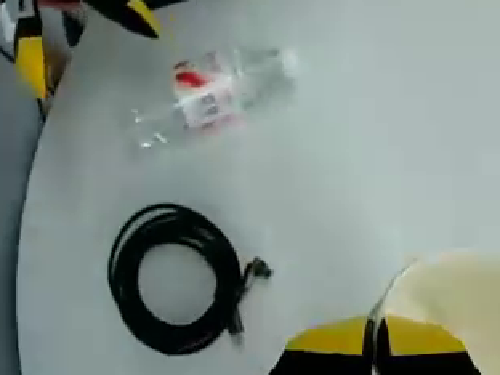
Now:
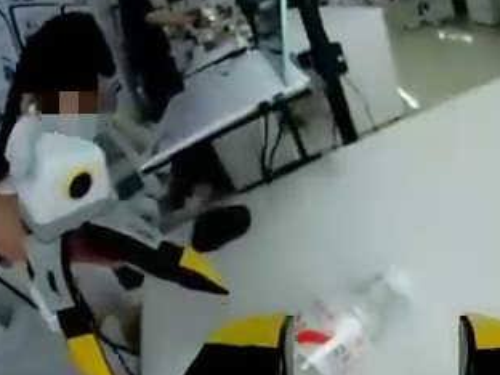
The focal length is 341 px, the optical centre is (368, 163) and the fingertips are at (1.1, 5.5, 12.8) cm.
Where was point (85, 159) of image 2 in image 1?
out of view
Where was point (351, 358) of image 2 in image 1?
[219, 113]
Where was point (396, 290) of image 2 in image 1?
[286, 71]
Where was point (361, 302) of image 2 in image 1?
[248, 65]
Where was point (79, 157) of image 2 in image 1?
out of view
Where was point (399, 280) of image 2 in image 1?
[291, 62]
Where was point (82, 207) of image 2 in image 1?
out of view
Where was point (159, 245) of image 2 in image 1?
out of view
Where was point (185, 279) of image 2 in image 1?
[125, 20]
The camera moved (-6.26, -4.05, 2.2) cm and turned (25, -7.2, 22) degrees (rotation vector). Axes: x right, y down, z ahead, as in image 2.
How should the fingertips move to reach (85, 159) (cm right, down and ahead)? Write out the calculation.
In image 1: out of view, so can't triangulate
Depth ≈ 17.1 cm
Right of the camera ≈ -19.2 cm
Down from the camera ≈ -0.3 cm
Offset = (right, down, depth) − fingertips = (-19.2, -0.3, 17.1) − (1.1, 5.5, 12.8) = (-20.3, -5.8, 4.3) cm
Would the fingertips close on that exact spot? no
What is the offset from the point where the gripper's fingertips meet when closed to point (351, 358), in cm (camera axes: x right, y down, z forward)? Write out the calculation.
In image 1: (219, 113)
Lens distortion: too large to triangulate
Depth ≈ 24.4 cm
Right of the camera ≈ -1.4 cm
Down from the camera ≈ 15.9 cm
Offset = (right, down, depth) − fingertips = (-1.4, 15.9, 24.4) − (1.1, 5.5, 12.8) = (-2.5, 10.4, 11.6) cm
Would the fingertips close on that exact spot? no
